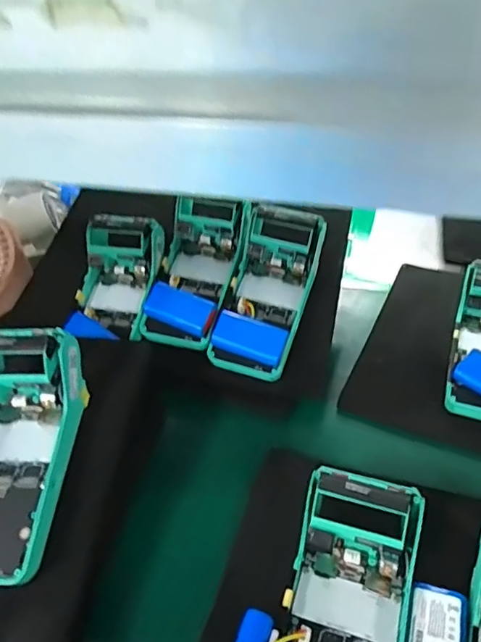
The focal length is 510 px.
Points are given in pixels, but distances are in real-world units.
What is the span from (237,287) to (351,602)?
0.300 m

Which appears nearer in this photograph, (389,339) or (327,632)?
(327,632)

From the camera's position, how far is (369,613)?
336 mm

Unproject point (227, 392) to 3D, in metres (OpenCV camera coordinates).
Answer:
(-0.012, 0.065, 0.468)

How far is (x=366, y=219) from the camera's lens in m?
0.775

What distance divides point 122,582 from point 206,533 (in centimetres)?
7.7

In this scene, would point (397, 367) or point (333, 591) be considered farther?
point (397, 367)

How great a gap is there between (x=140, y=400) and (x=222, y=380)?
90 mm

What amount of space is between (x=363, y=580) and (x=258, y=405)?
0.174 m

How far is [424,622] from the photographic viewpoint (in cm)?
32.2

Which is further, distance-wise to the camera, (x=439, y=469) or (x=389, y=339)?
(x=389, y=339)

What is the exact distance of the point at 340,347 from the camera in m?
0.541

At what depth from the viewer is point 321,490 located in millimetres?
347

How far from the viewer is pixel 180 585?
39.4 centimetres

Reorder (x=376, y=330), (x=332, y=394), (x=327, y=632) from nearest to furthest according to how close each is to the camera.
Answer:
(x=327, y=632) < (x=332, y=394) < (x=376, y=330)

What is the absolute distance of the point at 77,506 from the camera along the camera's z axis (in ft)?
1.187

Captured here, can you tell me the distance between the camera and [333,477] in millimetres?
353

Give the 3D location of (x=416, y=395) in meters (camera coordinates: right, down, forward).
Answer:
(0.169, 0.072, 0.493)

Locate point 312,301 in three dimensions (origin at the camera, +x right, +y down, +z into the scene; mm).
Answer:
(75, -20, 532)

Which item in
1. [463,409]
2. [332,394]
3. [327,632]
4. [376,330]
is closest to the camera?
[327,632]

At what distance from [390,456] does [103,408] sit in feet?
0.864

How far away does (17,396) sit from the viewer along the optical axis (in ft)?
1.273

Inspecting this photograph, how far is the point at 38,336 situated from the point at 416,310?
1.324 feet
